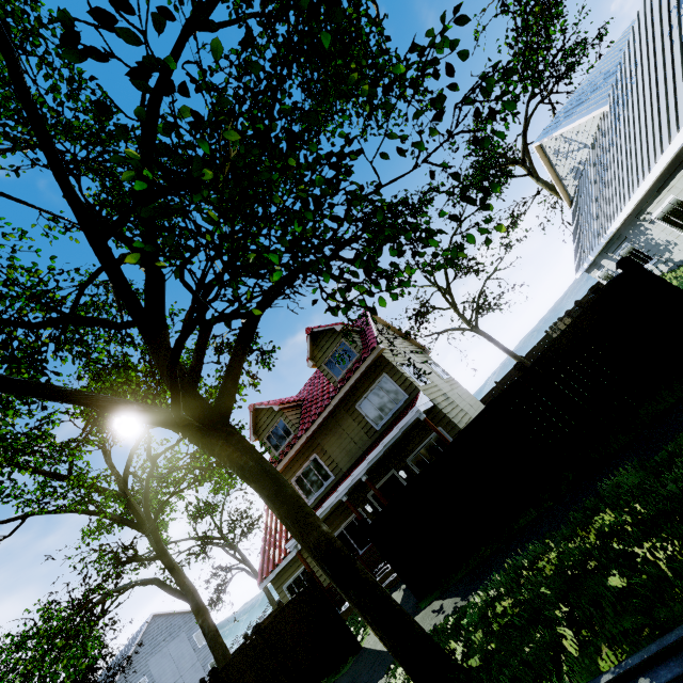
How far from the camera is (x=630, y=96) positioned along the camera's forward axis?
10797 millimetres

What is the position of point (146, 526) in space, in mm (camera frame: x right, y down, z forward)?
(-10061, 9565, 17641)

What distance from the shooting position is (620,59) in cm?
1517

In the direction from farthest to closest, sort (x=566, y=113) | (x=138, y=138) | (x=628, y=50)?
1. (x=566, y=113)
2. (x=628, y=50)
3. (x=138, y=138)

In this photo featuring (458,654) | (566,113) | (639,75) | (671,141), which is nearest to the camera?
(458,654)

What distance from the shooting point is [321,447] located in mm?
15406

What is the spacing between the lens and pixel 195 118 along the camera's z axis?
103 inches

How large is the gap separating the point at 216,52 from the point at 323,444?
47.4ft

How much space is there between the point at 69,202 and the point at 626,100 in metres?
16.2

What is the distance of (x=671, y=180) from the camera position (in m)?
10.1

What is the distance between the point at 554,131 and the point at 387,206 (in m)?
18.8

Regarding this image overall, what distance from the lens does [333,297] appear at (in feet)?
15.9

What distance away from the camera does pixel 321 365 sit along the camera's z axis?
613 inches

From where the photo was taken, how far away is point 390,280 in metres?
4.50

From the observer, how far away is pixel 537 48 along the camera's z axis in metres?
8.98

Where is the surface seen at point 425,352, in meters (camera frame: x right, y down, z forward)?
(5.04, 0.67, 20.56)

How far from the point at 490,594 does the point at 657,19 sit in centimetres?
1378

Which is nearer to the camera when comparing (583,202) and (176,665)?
(583,202)

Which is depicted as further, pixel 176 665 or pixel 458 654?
pixel 176 665

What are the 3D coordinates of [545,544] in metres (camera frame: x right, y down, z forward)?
(3.39, 3.37, 5.67)

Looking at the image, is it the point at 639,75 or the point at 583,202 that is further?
the point at 583,202

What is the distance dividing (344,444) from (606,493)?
415 inches

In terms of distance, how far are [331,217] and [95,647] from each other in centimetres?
1822
